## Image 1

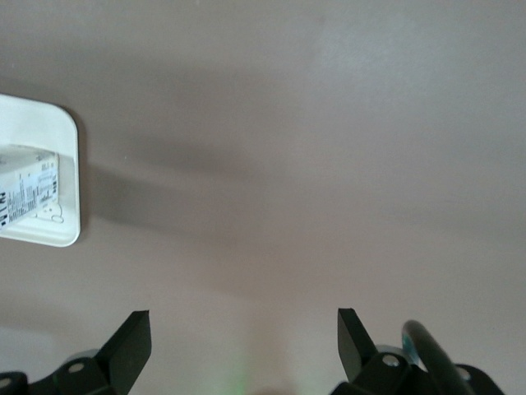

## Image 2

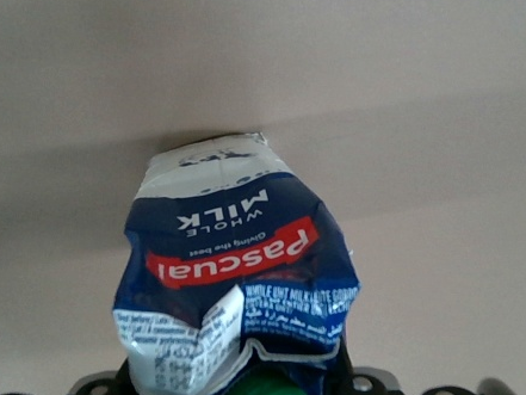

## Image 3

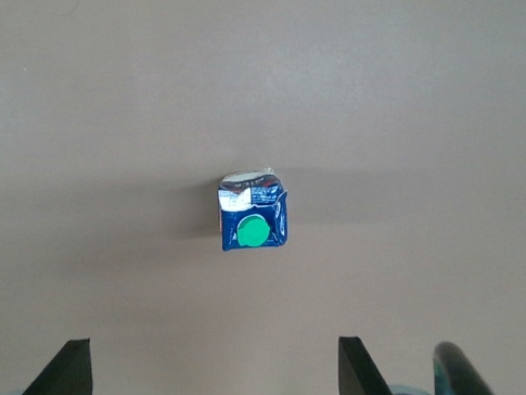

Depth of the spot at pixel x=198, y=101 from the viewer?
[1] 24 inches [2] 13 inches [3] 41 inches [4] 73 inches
1
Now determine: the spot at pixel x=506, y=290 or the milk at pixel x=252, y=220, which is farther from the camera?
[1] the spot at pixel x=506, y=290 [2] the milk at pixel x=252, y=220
1
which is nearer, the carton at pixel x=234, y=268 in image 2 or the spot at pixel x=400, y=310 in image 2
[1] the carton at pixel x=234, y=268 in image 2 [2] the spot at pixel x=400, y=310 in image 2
1
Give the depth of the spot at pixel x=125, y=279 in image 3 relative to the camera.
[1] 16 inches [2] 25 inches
2
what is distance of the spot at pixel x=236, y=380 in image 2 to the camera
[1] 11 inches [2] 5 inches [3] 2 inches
2
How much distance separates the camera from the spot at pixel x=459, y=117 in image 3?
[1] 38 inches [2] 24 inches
2
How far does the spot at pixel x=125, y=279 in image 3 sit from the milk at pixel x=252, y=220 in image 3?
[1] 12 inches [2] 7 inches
1
